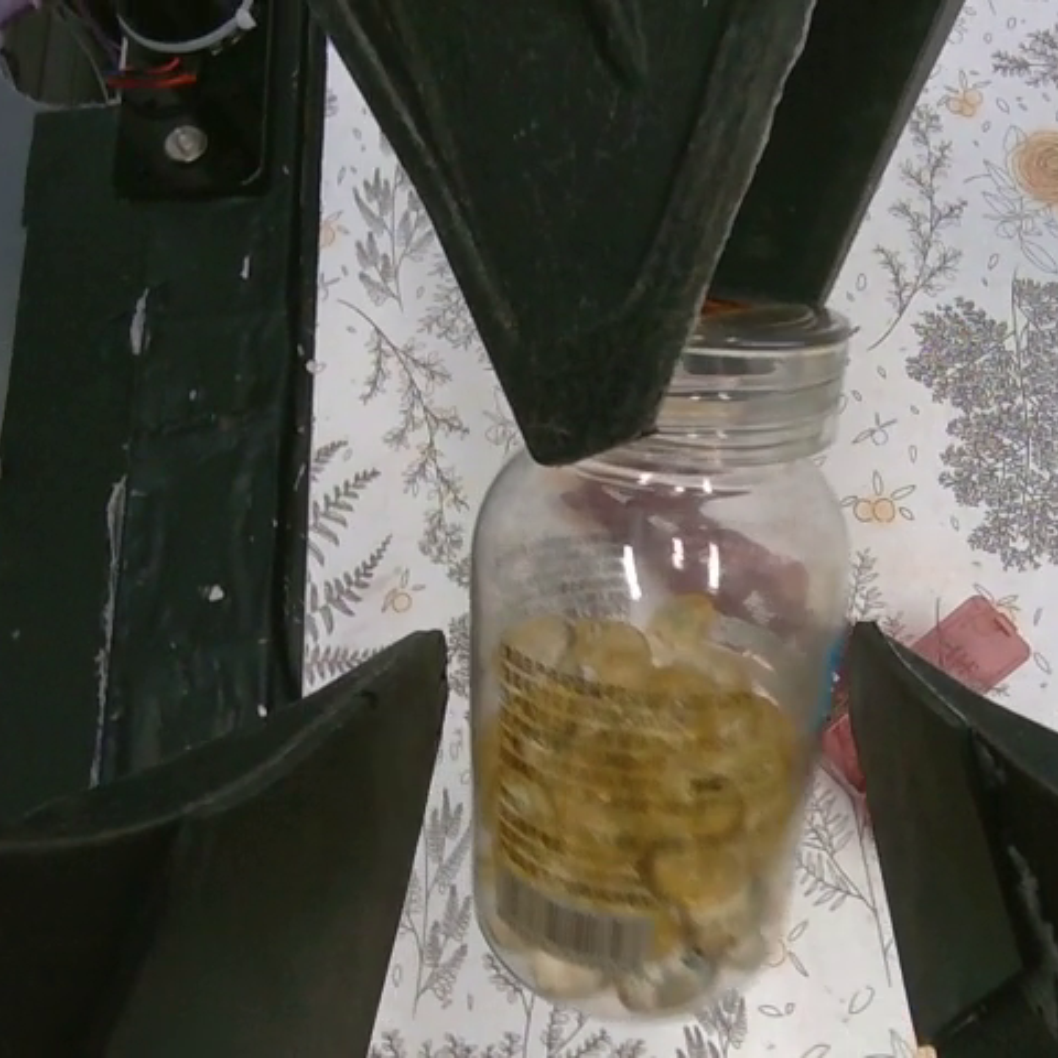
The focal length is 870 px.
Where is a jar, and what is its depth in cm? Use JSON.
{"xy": [662, 578], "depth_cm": 9.3}
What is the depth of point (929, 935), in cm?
10.7
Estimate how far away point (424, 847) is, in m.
0.311
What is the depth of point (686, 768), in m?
0.099
